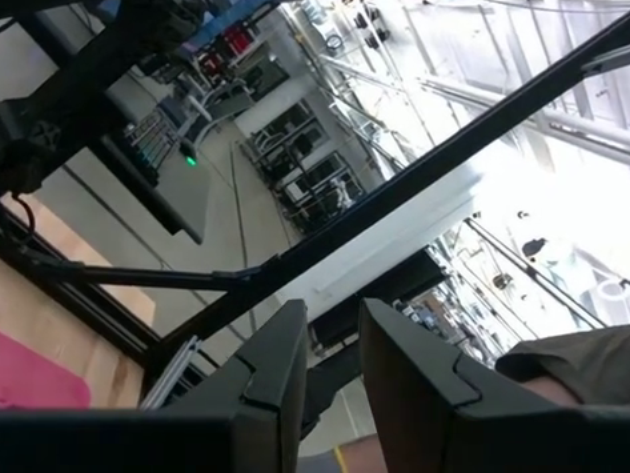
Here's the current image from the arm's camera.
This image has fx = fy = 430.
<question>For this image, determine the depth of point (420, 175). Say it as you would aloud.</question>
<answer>sixty-six centimetres</answer>
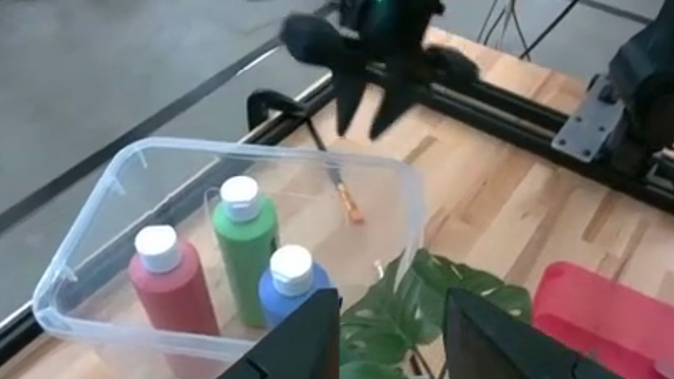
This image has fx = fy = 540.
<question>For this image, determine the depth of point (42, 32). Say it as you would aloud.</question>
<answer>two hundred fifty-five centimetres</answer>
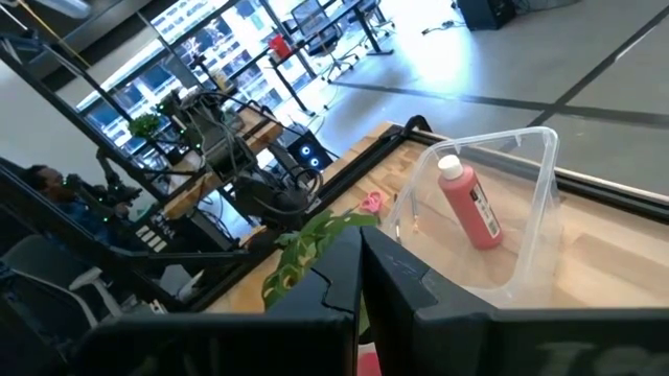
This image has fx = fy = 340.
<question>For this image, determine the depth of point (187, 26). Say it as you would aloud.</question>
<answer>four hundred forty-nine centimetres</answer>
